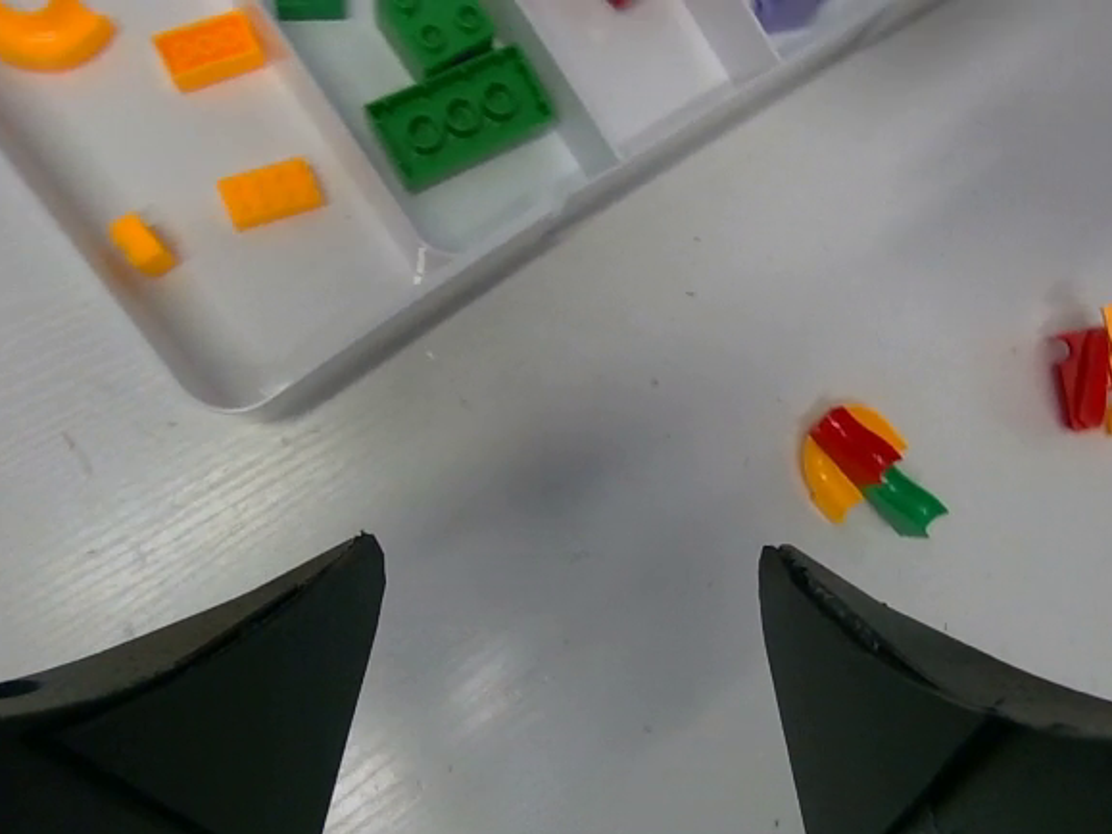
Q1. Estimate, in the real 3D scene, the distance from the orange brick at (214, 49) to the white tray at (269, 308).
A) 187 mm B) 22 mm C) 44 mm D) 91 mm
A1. D

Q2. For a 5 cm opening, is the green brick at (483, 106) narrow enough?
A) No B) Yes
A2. B

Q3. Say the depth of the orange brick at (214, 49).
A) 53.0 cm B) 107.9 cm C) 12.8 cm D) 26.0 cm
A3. D

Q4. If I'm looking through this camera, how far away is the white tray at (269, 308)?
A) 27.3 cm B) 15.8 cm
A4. A

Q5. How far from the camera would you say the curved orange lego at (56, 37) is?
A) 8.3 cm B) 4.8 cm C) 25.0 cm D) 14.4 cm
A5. C

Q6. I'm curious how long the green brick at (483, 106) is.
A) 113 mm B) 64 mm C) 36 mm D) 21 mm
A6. B

